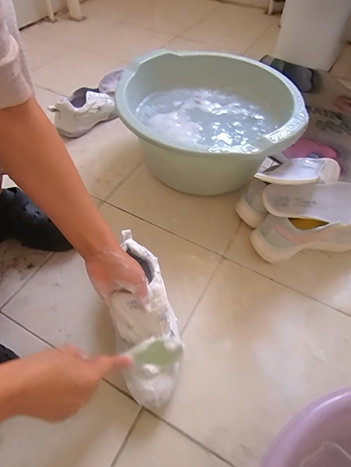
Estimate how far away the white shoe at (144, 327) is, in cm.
44.7
